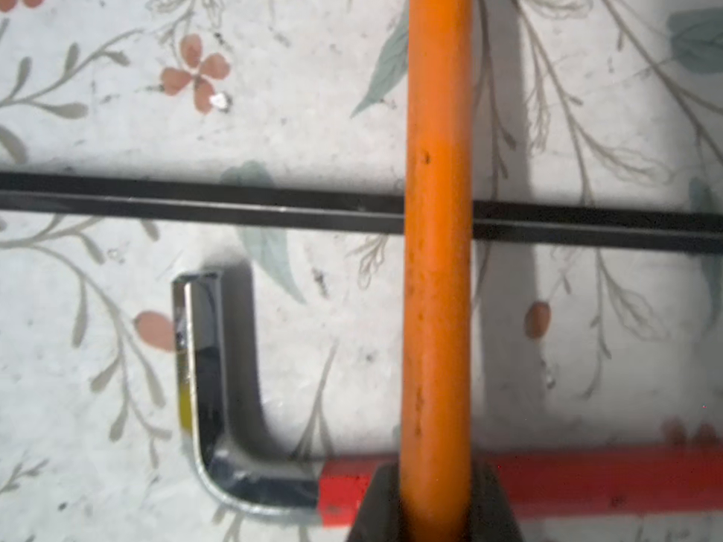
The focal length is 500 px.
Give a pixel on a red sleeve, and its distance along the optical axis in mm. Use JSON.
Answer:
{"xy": [677, 478], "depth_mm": 98}

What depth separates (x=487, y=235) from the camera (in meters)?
0.103

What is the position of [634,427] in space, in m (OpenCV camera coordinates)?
(0.060, 0.032, 0.107)

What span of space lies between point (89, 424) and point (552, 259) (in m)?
0.110

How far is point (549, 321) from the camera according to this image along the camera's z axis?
10.7cm

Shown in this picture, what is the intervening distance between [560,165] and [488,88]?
0.073 ft

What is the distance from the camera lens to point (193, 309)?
111 mm

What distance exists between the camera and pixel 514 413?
0.365 ft

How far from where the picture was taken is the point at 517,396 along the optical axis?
11.1 centimetres

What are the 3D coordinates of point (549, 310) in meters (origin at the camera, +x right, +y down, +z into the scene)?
(0.041, 0.008, 0.107)

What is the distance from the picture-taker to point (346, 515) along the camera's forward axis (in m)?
0.111

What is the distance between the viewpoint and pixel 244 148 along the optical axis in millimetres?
114

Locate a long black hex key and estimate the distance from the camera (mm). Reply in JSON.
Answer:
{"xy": [212, 199], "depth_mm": 111}

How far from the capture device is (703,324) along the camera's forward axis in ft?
0.331

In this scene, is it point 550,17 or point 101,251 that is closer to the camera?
point 550,17

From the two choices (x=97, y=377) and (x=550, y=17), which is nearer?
(x=550, y=17)

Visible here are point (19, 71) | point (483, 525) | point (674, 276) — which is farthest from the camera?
point (19, 71)

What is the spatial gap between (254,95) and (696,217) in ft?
0.323

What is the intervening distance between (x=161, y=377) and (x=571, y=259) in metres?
0.095
